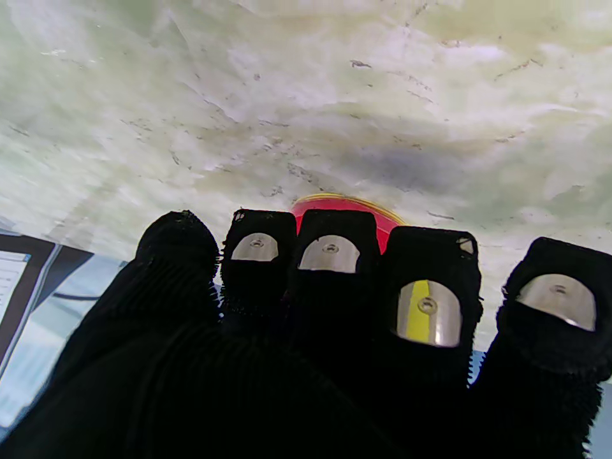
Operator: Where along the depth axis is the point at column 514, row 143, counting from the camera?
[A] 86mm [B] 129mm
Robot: B
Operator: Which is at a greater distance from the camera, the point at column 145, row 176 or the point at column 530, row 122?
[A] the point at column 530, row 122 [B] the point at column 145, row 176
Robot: B
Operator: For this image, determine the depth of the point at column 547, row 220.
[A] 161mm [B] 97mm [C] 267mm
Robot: A
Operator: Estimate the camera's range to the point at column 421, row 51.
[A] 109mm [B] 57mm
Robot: A
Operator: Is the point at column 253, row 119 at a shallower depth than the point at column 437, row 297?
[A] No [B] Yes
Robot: A
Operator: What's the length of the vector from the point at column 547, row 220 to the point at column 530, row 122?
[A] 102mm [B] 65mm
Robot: B
